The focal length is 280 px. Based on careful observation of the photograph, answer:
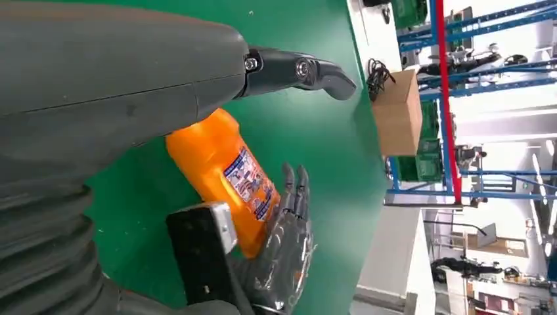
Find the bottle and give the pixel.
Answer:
[223, 178]

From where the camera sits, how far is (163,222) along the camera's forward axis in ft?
1.066

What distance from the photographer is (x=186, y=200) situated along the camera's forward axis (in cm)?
35.0
